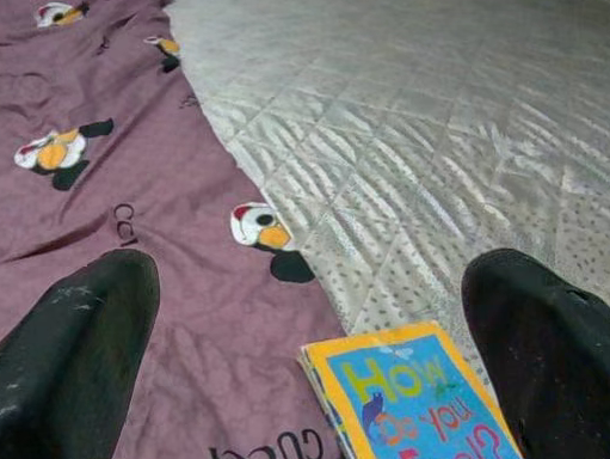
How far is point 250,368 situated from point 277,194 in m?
0.287

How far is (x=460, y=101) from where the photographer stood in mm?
881

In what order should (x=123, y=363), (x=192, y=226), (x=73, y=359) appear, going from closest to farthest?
(x=73, y=359), (x=123, y=363), (x=192, y=226)

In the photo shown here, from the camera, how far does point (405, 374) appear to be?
44.0 centimetres

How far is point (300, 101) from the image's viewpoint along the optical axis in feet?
2.712

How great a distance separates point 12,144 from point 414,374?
577 millimetres

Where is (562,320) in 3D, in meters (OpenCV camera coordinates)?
(0.037, 0.013, 0.071)

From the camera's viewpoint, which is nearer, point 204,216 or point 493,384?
point 493,384

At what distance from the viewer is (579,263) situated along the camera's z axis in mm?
602

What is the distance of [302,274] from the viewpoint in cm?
52.2

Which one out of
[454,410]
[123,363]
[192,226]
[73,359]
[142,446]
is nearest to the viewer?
[73,359]

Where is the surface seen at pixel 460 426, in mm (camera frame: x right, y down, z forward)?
(132, 168, 417)

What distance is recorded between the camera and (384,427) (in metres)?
0.392

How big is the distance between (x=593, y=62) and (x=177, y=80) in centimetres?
87.9

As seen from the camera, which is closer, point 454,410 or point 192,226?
point 454,410

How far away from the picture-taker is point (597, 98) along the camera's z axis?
0.947 metres

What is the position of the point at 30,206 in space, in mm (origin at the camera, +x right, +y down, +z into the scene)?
(-323, -27, 558)

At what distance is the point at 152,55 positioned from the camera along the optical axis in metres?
0.809

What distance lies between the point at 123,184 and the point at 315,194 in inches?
9.55

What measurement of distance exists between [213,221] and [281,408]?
0.825 feet

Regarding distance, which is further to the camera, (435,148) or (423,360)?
(435,148)

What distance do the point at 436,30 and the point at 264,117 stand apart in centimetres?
57.0

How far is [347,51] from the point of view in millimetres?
987
